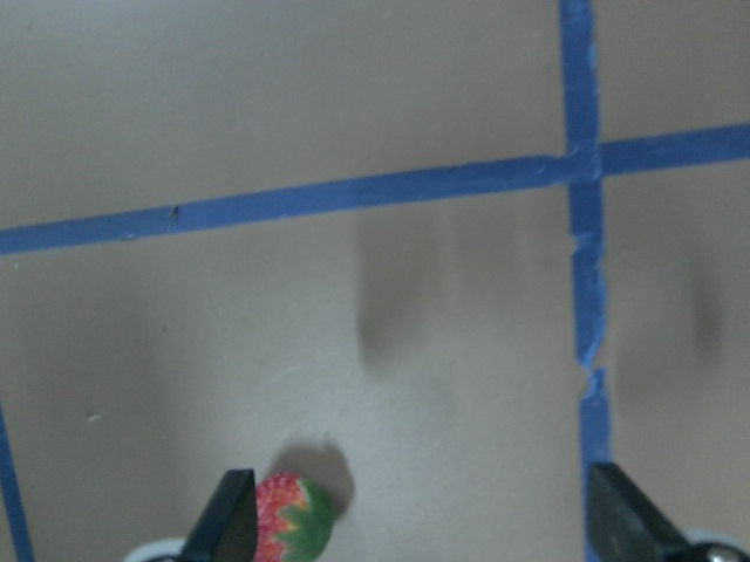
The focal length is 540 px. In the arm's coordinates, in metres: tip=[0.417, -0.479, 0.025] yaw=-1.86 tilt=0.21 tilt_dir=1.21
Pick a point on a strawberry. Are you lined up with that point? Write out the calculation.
Strawberry: pixel (295, 509)
Spot straight below the gripper: (429, 442)
Offset right in the picture ~ -0.042 m
Offset up in the picture ~ -0.018 m
Picture right, in the arm's axes = (cos(yaw), sin(yaw)) = (cos(-1.86), sin(-1.86)) = (-0.285, -0.958)
Picture up, in the arm's axes = (-sin(yaw), cos(yaw)) = (0.958, -0.285)
Move = offset right * picture right + offset up * picture up = -0.042 * (-0.285, -0.958) + (-0.018) * (0.958, -0.285) = (-0.005, 0.045) m
New position = tip + move = (0.417, -0.479) + (-0.005, 0.045) = (0.412, -0.434) m
Distance to move = sqrt((-0.005)**2 + 0.045**2) = 0.045 m
Lined up (within 0.02 m)? 0.045 >= 0.02, so no
